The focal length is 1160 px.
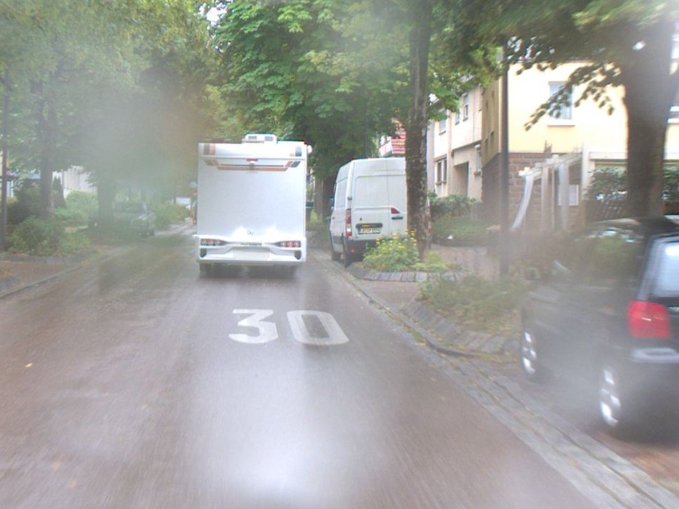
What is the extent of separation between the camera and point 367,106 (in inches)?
1711

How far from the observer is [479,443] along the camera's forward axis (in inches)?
298

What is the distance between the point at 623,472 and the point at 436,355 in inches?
198

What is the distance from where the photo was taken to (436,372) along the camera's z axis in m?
10.7

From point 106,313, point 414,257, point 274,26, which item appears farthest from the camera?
point 274,26

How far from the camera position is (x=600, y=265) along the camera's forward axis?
24.8 feet

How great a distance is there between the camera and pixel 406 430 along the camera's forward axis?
8068mm

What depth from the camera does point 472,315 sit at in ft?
45.5

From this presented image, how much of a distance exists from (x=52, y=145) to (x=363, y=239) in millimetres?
9792

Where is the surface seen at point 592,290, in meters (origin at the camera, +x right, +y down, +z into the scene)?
(1.65, 0.22, 7.72)

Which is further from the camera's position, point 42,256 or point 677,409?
point 42,256

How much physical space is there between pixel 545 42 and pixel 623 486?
281 inches

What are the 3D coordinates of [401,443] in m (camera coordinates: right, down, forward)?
(0.39, 1.15, 7.50)

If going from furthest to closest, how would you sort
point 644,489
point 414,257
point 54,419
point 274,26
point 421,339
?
1. point 274,26
2. point 414,257
3. point 421,339
4. point 54,419
5. point 644,489

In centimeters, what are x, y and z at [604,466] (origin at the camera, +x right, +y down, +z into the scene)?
(163, 125, 734)

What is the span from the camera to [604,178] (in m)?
23.8

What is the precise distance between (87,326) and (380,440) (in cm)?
733

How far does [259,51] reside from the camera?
36865 millimetres

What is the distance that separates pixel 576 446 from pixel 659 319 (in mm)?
946

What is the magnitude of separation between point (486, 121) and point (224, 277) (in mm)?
23325

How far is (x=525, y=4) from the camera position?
1067 cm

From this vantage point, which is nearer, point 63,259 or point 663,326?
point 663,326

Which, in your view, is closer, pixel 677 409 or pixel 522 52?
pixel 677 409
